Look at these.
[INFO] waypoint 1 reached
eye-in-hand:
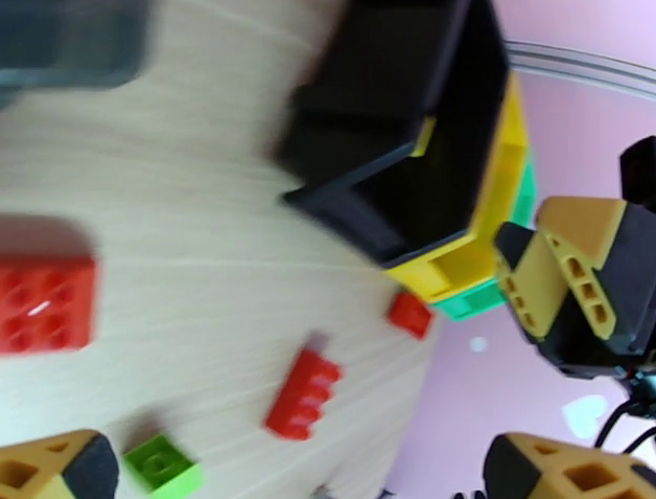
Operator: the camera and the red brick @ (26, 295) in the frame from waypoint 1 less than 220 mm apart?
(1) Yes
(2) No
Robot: 1
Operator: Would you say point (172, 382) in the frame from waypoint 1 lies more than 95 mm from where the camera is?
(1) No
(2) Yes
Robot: 2
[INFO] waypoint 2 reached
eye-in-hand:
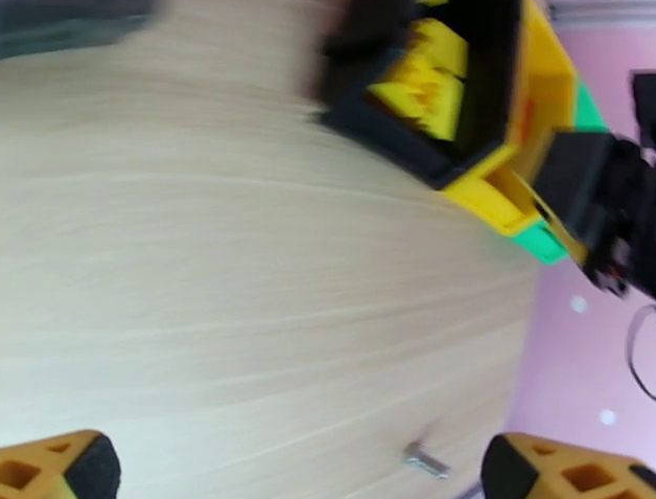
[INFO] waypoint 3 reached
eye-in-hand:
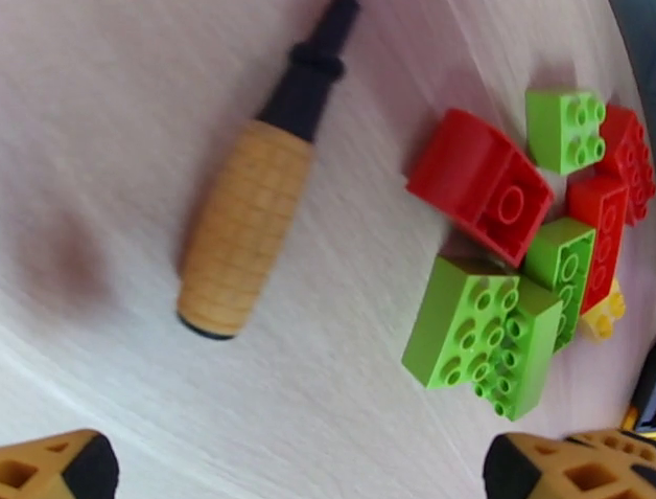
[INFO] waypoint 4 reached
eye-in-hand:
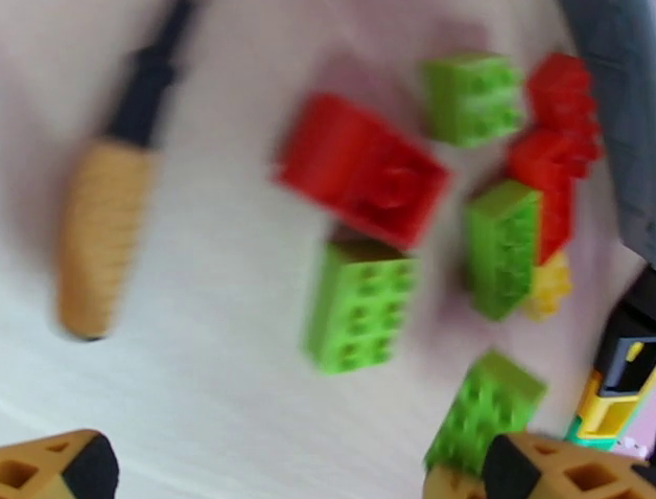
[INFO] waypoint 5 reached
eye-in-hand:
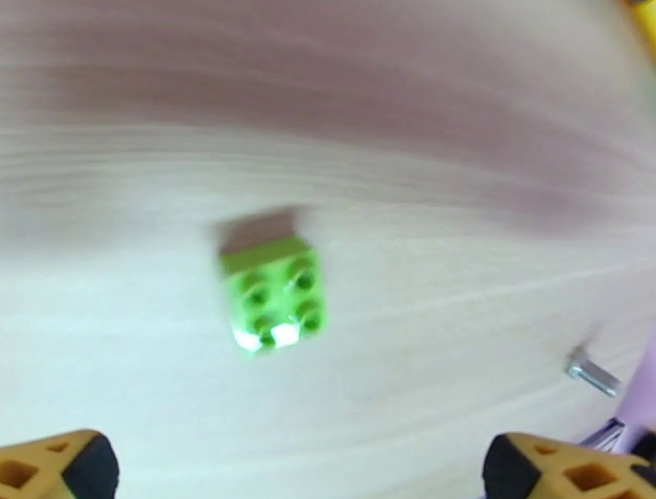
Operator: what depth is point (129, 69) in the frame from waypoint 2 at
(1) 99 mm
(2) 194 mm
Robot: 2
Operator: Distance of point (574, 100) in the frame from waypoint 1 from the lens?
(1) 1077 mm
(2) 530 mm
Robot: 2
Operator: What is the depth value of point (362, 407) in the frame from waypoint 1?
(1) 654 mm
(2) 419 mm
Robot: 2
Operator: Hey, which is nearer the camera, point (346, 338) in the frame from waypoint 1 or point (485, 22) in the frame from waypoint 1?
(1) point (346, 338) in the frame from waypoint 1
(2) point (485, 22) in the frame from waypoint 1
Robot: 2
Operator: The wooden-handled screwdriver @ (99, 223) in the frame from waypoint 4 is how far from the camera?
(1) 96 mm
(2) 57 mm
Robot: 1
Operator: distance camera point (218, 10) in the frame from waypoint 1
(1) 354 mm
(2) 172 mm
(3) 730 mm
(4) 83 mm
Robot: 2
